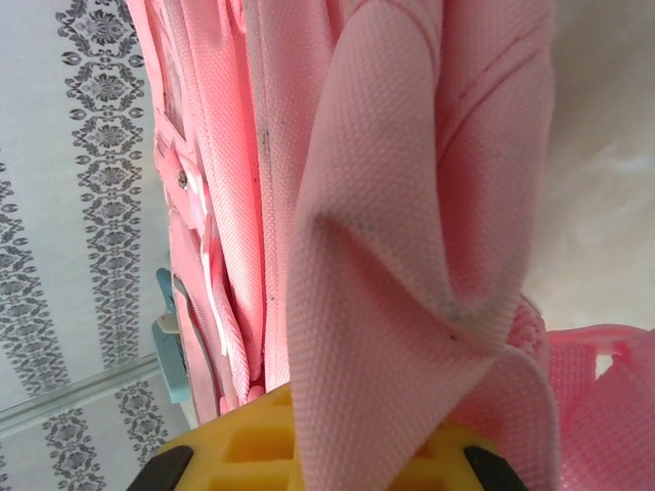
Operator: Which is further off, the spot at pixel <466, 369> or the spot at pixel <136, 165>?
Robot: the spot at pixel <136, 165>
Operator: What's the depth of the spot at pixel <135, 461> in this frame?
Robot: roughly 80.7 cm
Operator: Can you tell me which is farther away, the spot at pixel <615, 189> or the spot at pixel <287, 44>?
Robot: the spot at pixel <615, 189>
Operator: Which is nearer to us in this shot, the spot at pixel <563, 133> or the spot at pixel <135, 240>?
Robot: the spot at pixel <563, 133>
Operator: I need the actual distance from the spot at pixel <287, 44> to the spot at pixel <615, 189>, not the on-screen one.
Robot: roughly 13.1 cm
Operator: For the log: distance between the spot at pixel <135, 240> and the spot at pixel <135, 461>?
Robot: roughly 50.5 cm
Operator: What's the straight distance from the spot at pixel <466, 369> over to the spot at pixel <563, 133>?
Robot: roughly 13.3 cm
